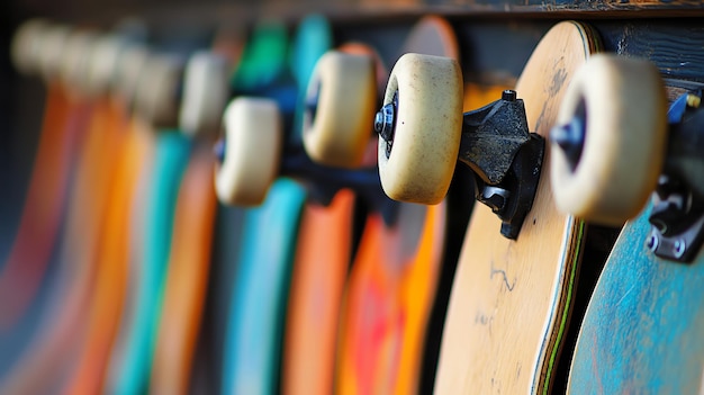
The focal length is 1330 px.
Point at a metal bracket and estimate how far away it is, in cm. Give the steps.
Location: (503, 159)
Opposite edges: (495, 101), (515, 238)
Size in the image = √((515 - 495)² + (238 - 101)²) = 138 px
Actual size ≈ 5.6 cm
Distance = focal length · actual size / size in the image = 1330 · 5.6 / 138 = 54.0 cm
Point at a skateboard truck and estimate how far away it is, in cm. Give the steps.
Location: (680, 186)
Opposite edges: (674, 260), (689, 95)
Size in the image = √((689 - 674)² + (260 - 95)²) = 166 px
Actual size ≈ 5.7 cm
Distance = focal length · actual size / size in the image = 1330 · 5.7 / 166 = 45.7 cm
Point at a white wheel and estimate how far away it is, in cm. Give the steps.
Location: (612, 141)
Opposite edges: (596, 222), (628, 60)
Size in the image = √((628 - 596)² + (222 - 60)²) = 165 px
Actual size ≈ 5.2 cm
Distance = focal length · actual size / size in the image = 1330 · 5.2 / 165 = 41.9 cm
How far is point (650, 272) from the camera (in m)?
0.49
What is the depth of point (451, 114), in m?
0.50
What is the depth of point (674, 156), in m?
0.45
